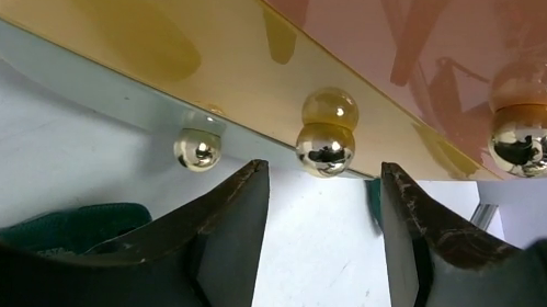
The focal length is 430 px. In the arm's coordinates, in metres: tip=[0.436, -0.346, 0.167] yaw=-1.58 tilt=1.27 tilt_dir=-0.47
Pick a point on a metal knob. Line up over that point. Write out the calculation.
Metal knob: at (326, 147)
Where the gripper would land: (111, 174)
Gap right in the picture ≈ 0.011 m
Gap up in the picture ≈ 0.009 m
Picture right, in the arm's axes = (cos(yaw), sin(yaw)) = (cos(-1.58), sin(-1.58)) = (-0.009, -1.000)
Picture up, in the arm's axes = (-sin(yaw), cos(yaw)) = (1.000, -0.009)
Move = gap right · picture right + gap up · picture up = 0.011 · (-0.009, -1.000) + 0.009 · (1.000, -0.009) = (0.009, -0.011) m
Target = tip + move = (0.436, -0.346) + (0.009, -0.011) = (0.445, -0.357) m
Distance to move = √(0.009² + (-0.011)²) = 0.014 m
Lined up before the move (within 0.02 m)? 0.014 < 0.02, so yes
